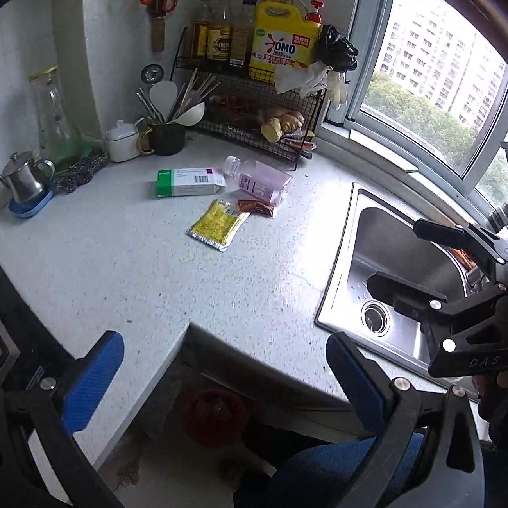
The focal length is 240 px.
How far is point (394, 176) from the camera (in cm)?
48.8
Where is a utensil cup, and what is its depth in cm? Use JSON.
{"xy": [166, 137], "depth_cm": 45.2}
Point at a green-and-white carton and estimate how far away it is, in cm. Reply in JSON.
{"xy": [188, 182], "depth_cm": 41.0}
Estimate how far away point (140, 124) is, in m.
0.442
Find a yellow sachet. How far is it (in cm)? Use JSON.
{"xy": [218, 224], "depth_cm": 38.7}
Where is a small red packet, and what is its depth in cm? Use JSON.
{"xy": [257, 206], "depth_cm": 40.7}
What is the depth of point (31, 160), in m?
0.319
